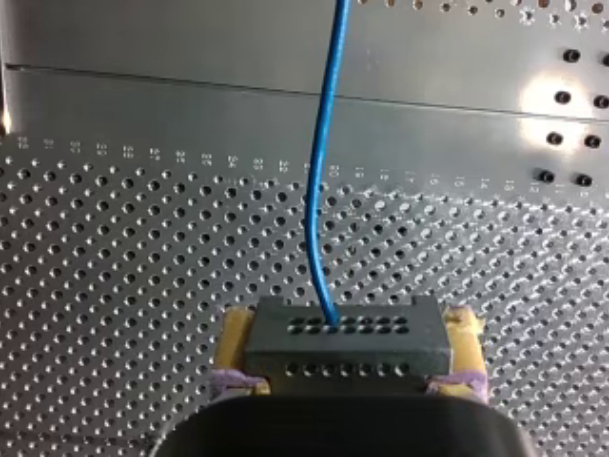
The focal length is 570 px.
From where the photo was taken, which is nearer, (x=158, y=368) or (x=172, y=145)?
(x=172, y=145)

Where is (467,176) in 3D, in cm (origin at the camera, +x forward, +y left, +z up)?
(44.6, -12.8, 4.1)

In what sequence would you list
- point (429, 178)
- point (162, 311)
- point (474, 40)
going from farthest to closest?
point (162, 311) → point (429, 178) → point (474, 40)

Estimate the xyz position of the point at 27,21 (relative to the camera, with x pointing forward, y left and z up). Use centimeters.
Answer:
(43.2, 19.8, 14.8)

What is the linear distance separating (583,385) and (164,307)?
37.2 centimetres

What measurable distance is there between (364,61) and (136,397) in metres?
0.345

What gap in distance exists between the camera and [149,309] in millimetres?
491

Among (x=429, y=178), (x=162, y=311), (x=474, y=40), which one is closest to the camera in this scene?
(x=474, y=40)

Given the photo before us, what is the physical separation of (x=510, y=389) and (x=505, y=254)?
0.420ft

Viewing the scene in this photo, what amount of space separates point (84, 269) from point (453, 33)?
34.5cm

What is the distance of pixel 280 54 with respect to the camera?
16.85 inches

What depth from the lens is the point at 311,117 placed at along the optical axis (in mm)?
440

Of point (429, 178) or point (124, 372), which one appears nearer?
point (429, 178)

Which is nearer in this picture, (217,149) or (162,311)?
(217,149)

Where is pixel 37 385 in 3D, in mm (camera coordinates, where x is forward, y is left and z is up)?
(516, 233, -137)

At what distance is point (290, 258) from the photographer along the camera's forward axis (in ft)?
1.559

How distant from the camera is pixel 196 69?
43.4cm

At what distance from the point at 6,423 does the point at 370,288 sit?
1.143 ft

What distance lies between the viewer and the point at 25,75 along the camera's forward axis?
44.3cm

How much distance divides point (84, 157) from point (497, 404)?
1.331 feet

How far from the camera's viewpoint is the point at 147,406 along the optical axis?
0.517 metres

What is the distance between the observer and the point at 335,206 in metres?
0.458

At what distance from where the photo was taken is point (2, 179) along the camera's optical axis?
466mm
